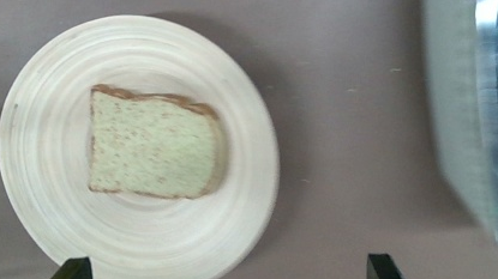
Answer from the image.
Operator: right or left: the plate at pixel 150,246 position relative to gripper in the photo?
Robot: Left
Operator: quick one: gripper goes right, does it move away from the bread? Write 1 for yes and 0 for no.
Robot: 1
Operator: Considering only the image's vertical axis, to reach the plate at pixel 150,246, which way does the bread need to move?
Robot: Down
